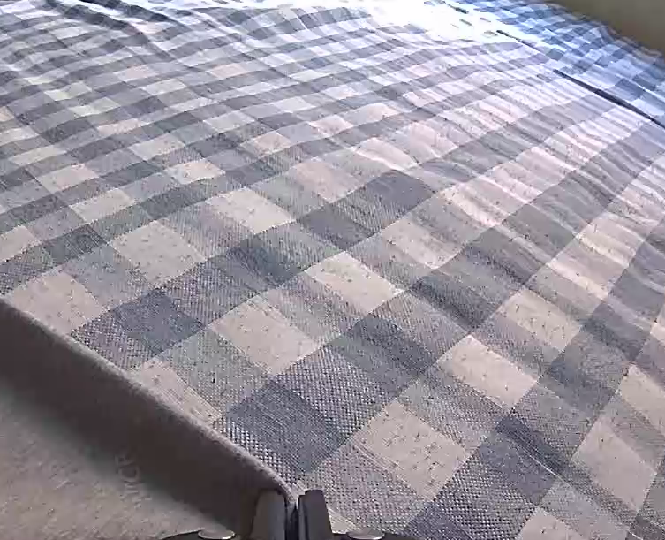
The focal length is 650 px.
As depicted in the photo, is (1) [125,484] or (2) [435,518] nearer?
(1) [125,484]

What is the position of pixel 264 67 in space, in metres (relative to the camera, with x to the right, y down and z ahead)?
(-0.045, -0.139, 0.438)

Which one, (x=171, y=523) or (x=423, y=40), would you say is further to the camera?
(x=423, y=40)

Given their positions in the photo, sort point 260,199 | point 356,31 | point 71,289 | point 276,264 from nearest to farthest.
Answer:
point 71,289, point 276,264, point 260,199, point 356,31

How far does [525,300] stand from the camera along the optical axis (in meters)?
0.287

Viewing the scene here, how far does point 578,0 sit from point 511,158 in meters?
0.673

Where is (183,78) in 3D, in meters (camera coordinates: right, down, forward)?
(-0.093, -0.124, 0.402)

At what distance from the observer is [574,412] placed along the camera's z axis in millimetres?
238

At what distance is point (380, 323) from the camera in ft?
0.830

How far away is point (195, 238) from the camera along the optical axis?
0.891ft

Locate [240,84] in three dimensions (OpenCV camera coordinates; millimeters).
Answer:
(-57, -119, 407)

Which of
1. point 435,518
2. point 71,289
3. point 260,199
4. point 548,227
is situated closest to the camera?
point 435,518

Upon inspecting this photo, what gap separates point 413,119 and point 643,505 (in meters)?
0.284

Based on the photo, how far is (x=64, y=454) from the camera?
0.152 m

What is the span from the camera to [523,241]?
32.6 centimetres

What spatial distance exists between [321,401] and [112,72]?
0.281 m

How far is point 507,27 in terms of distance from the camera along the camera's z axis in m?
0.696

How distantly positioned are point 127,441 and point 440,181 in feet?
0.797

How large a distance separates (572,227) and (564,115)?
189 mm

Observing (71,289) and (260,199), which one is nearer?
(71,289)

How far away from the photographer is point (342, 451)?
7.90 inches

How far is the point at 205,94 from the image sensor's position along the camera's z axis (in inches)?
15.27

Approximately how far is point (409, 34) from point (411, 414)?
45.0 centimetres
